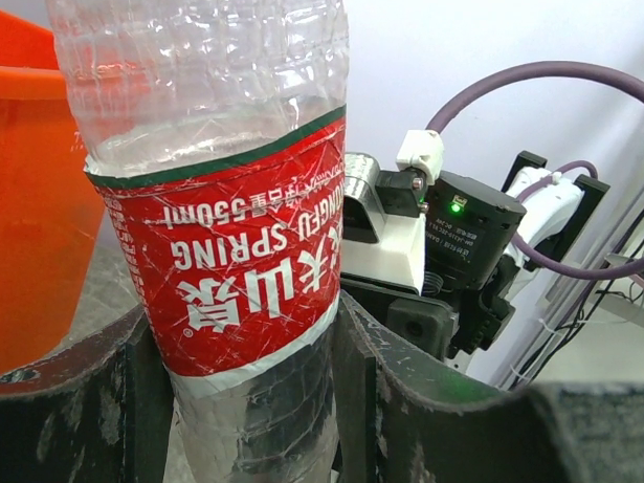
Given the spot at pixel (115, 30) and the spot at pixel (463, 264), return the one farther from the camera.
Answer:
The spot at pixel (463, 264)
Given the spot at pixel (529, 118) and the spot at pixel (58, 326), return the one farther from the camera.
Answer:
The spot at pixel (529, 118)
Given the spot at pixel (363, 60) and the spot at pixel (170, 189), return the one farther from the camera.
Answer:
The spot at pixel (363, 60)
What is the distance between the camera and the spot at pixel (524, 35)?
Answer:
Roughly 75.0 centimetres
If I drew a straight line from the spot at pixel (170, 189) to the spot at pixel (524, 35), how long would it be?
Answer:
Roughly 82.1 centimetres
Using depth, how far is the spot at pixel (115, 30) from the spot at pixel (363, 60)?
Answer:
Roughly 73.9 centimetres
